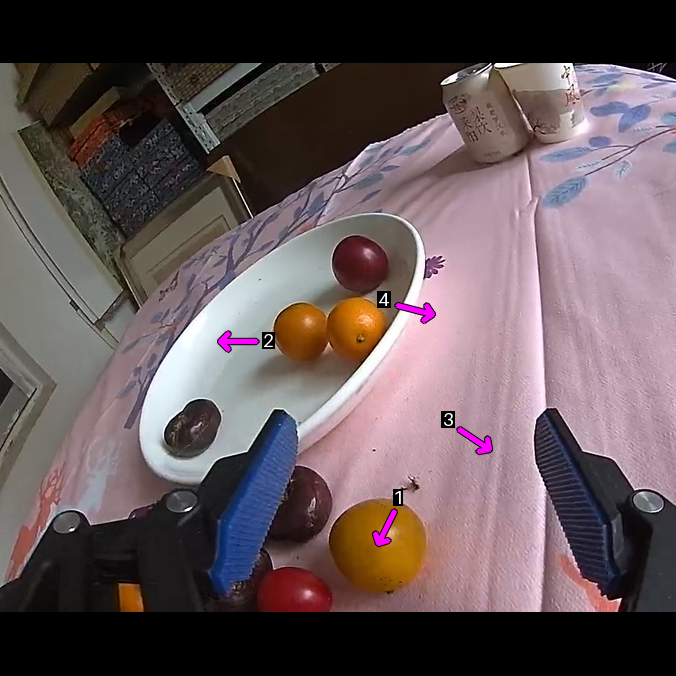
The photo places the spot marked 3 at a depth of 170 mm.
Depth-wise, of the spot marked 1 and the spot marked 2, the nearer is the spot marked 1.
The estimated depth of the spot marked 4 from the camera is 259 mm.
